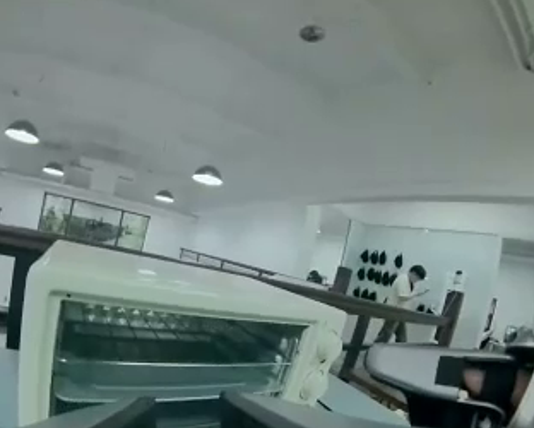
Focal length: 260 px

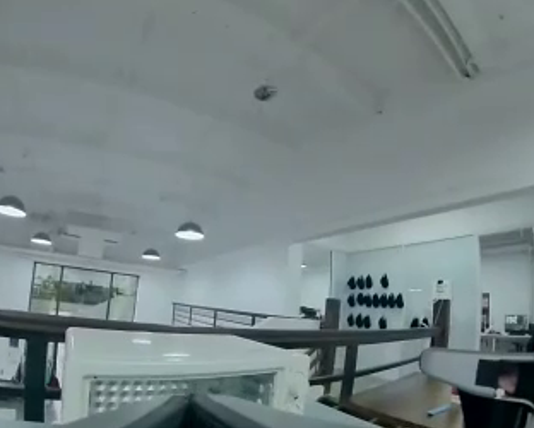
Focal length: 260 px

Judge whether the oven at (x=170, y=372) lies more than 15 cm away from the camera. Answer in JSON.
{"estimate": true}
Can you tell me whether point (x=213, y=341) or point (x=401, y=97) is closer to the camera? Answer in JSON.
{"estimate": "point (x=213, y=341)"}
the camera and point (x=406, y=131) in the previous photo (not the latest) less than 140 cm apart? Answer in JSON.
{"estimate": false}
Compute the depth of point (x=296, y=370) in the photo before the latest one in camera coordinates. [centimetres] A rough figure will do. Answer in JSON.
{"estimate_cm": 33}
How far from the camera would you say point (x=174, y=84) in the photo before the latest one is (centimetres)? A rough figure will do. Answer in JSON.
{"estimate_cm": 349}
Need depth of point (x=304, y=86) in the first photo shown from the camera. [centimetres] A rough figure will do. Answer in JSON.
{"estimate_cm": 359}
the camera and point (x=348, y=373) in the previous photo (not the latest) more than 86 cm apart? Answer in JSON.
{"estimate": true}
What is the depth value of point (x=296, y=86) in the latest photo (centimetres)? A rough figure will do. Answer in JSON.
{"estimate_cm": 312}
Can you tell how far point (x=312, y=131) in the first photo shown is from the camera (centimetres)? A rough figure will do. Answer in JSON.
{"estimate_cm": 420}
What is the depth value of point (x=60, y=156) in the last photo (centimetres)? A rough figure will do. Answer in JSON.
{"estimate_cm": 326}
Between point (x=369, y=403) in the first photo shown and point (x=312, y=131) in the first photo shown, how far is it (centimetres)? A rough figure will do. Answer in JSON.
{"estimate_cm": 400}
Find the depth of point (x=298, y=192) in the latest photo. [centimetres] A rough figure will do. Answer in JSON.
{"estimate_cm": 412}
